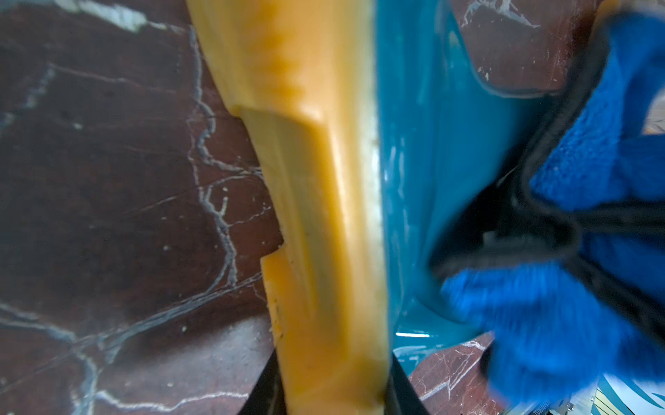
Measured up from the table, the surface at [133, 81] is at 0.000m.
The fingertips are 0.030m off the table.
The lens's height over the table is 0.103m.
